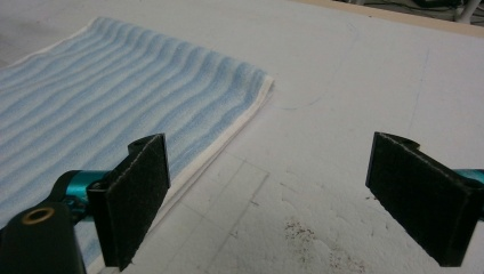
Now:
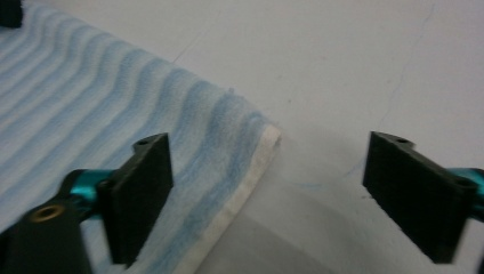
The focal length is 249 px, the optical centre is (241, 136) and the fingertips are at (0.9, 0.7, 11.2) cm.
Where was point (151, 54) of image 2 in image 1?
[197, 43]
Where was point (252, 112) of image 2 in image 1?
[260, 68]
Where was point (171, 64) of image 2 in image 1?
[211, 48]
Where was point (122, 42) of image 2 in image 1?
[177, 37]
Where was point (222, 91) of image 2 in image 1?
[240, 61]
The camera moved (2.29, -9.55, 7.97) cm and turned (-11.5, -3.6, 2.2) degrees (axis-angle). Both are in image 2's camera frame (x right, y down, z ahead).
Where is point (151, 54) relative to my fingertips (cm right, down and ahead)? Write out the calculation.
Same point in image 1: (197, 43)
Lens distortion: small
Without the rotation = (197, 43) rotated by (11.5, 3.6, -2.2) degrees = (204, -16)
Parallax in y = -16 - 54 = -70 px
Pixels from centre = -16 - 136 = -152 px
Depth = (focal length * move down - pixels from centre * move ahead) / parallax = (249 * (-9.55) - (-152) * 7.97) / (-70) = (-2377.95 - (-1211.44)) / (-70) = -1166.51 / (-70) = 16.7 cm
Right of the camera = (x - centre x) * depth / focal length = (151 - 241) * 16.7 / 249 = -6.0 cm
Down from the camera = (y - centre y) * depth / focal length = (54 - 136) * 16.7 / 249 = -5.5 cm
Offset = (right, down, depth) - fingertips = (-6.0, -5.5, 16.7) - (0.9, 0.7, 11.2) = (-6.9, -6.2, 5.5) cm
Between the fingers? no
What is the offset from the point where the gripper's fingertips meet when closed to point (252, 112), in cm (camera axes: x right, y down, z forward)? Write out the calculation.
Same point in image 1: (260, 68)
Lens distortion: small
Without the rotation = (260, 68) rotated by (11.5, 3.6, -2.2) degrees = (274, 9)
Parallax in y = 9 - 112 = -103 px
Pixels from centre = 9 - 136 = -127 px
Depth = (focal length * move down - pixels from centre * move ahead) / parallax = (249 * (-9.55) - (-127) * 7.97) / (-103) = (-2377.95 - (-1012.19)) / (-103) = -1365.76 / (-103) = 13.3 cm
Right of the camera = (x - centre x) * depth / focal length = (252 - 241) * 13.3 / 249 = 0.6 cm
Down from the camera = (y - centre y) * depth / focal length = (112 - 136) * 13.3 / 249 = -1.3 cm
Offset = (right, down, depth) - fingertips = (0.6, -1.3, 13.3) - (0.9, 0.7, 11.2) = (-0.3, -2.0, 2.1) cm
Between the fingers? no
